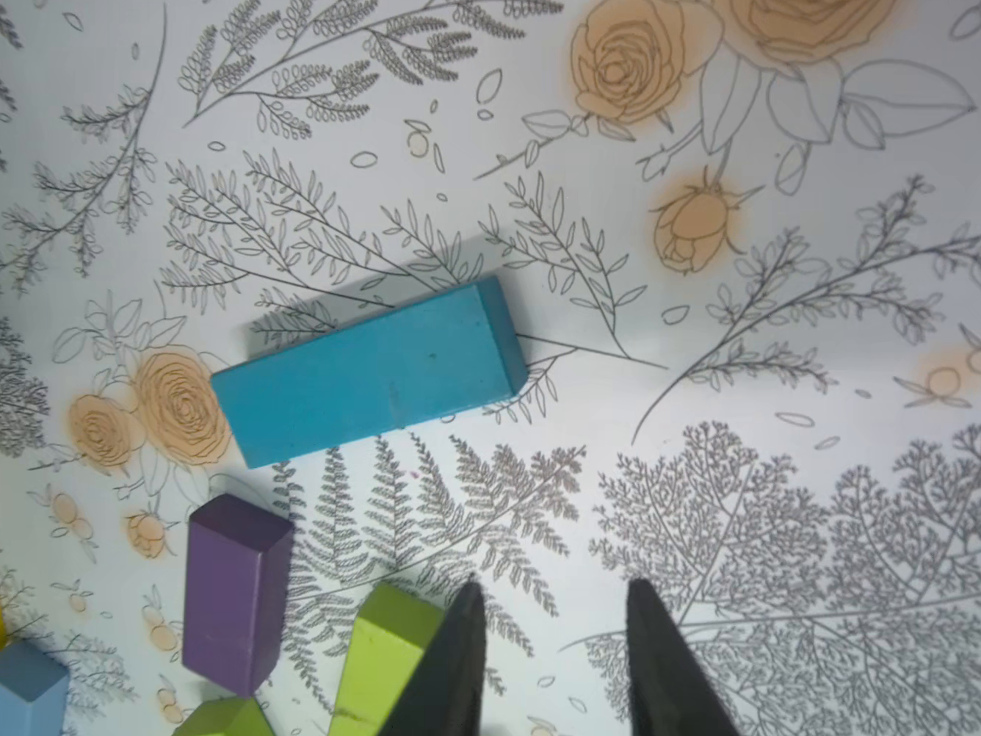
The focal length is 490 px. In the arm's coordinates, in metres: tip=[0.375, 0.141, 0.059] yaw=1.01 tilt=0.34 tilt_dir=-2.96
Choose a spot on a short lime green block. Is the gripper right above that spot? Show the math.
Short lime green block: pixel (226, 734)
Where the gripper would land: (590, 479)
Gap right in the image ≈ -0.131 m
Gap up in the image ≈ -0.109 m
Image right, in the arm's axes = (cos(yaw), sin(yaw)) = (cos(1.01), sin(1.01)) = (0.532, 0.847)
Image up, in the arm's axes = (-sin(yaw), cos(yaw)) = (-0.847, 0.532)
Move = gap right × image right + gap up × image up = -0.131 × (0.532, 0.847) + (-0.109) × (-0.847, 0.532) = (0.023, -0.169) m
Target = tip + move = (0.375, 0.141) + (0.023, -0.169) = (0.398, -0.028) m
Distance to move = √(0.023² + (-0.169)²) = 0.171 m
Lined up (within 0.02 m)? 0.171 ≥ 0.02, so no
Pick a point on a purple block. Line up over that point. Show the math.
Purple block: pixel (241, 538)
Where the gripper would land: (590, 479)
Gap right in the image ≈ -0.111 m
Gap up in the image ≈ -0.027 m
Image right, in the arm's axes = (cos(yaw), sin(yaw)) = (cos(1.01), sin(1.01)) = (0.532, 0.847)
Image up, in the arm's axes = (-sin(yaw), cos(yaw)) = (-0.847, 0.532)
Move = gap right × image right + gap up × image up = -0.111 × (0.532, 0.847) + (-0.027) × (-0.847, 0.532) = (-0.036, -0.108) m
Target = tip + move = (0.375, 0.141) + (-0.036, -0.108) = (0.339, 0.033) m
Distance to move = √((-0.036)² + (-0.108)²) = 0.114 m
Lined up already (within 0.02 m)? 0.114 ≥ 0.02, so no
